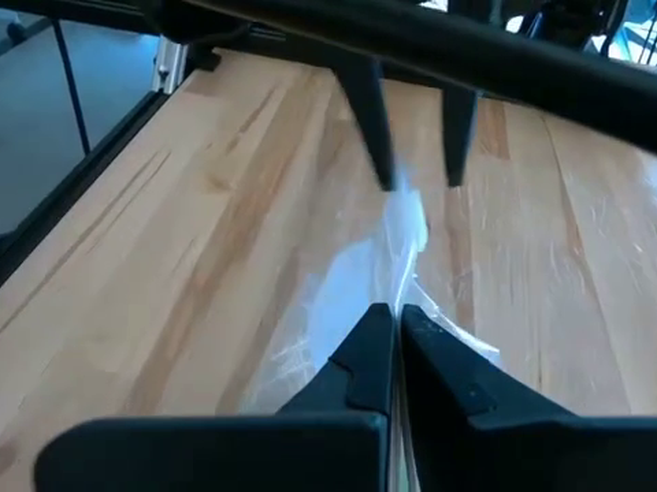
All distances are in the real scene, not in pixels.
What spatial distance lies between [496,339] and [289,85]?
1.041 ft

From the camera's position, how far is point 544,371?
0.815ft

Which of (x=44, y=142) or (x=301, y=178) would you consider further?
(x=44, y=142)

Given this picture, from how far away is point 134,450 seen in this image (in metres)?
0.037

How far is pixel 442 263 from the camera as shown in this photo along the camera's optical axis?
300 millimetres

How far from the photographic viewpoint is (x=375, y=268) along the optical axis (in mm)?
291

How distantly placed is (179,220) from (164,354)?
10.1 cm

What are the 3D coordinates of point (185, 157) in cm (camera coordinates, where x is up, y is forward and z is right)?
(6.9, 35.4, -11.1)

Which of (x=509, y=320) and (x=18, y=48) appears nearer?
(x=509, y=320)

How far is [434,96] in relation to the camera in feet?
1.497

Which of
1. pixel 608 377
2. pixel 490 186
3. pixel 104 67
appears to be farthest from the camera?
pixel 104 67

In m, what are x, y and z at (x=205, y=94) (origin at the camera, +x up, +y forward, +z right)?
(0.141, 0.419, -0.113)

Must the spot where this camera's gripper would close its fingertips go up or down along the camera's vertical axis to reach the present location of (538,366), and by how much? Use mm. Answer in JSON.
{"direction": "down", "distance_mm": 51}

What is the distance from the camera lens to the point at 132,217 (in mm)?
304

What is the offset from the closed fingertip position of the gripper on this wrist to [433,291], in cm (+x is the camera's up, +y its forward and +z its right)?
(-1.0, 17.4, 5.1)

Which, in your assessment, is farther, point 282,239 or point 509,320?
point 282,239

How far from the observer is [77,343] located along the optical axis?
239 millimetres

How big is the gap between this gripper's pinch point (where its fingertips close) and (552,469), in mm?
72

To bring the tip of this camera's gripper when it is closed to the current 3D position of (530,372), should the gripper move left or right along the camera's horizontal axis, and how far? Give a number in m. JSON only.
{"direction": "right", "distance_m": 0.099}

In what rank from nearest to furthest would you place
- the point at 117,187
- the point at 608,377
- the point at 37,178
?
the point at 608,377, the point at 117,187, the point at 37,178

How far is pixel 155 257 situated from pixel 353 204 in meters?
0.142

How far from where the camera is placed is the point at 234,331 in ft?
0.825

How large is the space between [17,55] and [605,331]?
236.8 centimetres

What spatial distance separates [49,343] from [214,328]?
83 millimetres

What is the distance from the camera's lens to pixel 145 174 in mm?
336

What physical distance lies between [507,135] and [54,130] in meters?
1.654

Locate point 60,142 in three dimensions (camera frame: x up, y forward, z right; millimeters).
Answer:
(351, 1554, -908)
